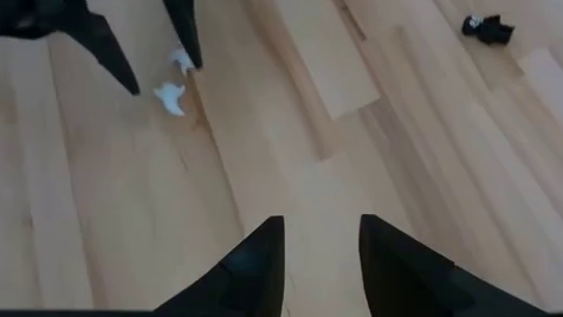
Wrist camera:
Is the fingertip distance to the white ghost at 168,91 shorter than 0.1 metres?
Nope
